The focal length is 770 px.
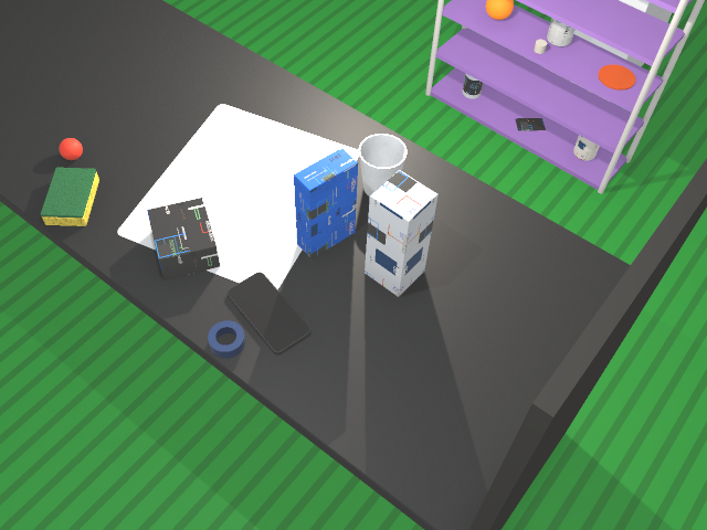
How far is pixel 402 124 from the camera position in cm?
238.0

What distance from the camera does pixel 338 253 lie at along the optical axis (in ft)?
4.22

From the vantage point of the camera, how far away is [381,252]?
118.4cm

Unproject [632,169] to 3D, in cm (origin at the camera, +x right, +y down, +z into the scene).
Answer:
(83.3, -28.5, 229.6)

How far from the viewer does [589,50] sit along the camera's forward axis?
211.8cm

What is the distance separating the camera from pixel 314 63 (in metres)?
2.53

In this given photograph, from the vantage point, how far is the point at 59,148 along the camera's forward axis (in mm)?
1371

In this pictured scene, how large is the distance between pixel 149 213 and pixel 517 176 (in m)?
1.31

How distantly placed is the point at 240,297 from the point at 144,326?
80.1 centimetres

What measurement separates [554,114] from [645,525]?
112.0 centimetres

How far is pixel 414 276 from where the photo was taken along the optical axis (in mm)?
1245

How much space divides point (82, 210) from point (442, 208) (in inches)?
24.15

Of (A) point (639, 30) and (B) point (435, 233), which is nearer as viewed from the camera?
(B) point (435, 233)

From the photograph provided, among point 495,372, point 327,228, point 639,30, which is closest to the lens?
point 495,372

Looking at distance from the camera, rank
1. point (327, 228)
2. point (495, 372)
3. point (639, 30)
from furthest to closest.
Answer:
1. point (639, 30)
2. point (327, 228)
3. point (495, 372)

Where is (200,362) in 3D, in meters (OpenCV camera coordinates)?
(-0.374, 0.239, 1.878)

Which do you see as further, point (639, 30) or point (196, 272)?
point (639, 30)

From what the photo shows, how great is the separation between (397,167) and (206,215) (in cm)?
32.5

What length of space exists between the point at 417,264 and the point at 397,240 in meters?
0.10

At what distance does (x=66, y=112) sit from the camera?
1463 millimetres

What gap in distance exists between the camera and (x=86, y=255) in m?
1.27

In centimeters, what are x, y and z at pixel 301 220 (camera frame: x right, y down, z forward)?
(-8.4, -7.1, 122.4)
